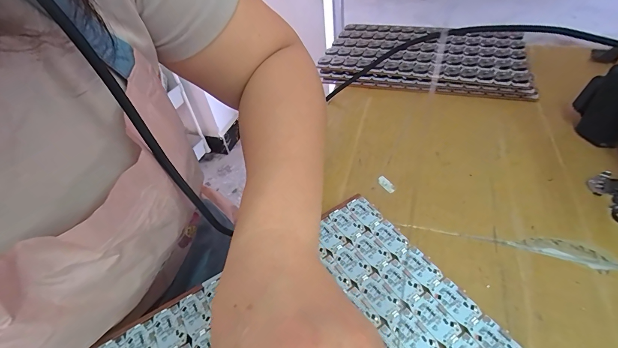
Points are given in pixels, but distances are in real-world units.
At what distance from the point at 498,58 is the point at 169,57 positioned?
1.248ft

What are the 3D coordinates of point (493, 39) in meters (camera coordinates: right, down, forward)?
(0.252, -0.183, 0.437)

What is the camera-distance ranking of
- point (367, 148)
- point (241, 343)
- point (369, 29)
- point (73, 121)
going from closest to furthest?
1. point (241, 343)
2. point (73, 121)
3. point (367, 148)
4. point (369, 29)

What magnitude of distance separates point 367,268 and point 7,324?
199 mm

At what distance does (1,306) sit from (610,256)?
360mm

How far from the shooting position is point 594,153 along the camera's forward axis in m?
0.292

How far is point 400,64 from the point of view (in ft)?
1.362

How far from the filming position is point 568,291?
20.8 cm

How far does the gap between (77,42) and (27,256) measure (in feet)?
0.354

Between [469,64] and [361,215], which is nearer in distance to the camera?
[361,215]

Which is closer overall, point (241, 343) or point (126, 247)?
point (241, 343)

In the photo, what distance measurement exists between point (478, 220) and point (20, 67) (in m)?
0.306

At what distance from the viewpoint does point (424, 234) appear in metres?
0.251

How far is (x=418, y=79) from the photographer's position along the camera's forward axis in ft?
1.288

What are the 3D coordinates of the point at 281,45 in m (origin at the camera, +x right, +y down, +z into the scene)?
(-0.024, -0.110, 0.275)

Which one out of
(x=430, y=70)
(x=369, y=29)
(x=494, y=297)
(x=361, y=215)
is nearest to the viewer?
(x=494, y=297)

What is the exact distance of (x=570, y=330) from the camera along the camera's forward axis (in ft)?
0.630

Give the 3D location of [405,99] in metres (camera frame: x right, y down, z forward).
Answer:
(0.116, -0.090, 0.387)

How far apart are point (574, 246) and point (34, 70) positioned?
1.168 feet

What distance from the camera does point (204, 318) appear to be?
0.701ft

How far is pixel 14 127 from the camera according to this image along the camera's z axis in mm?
164

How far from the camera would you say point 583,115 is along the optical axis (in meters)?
0.312
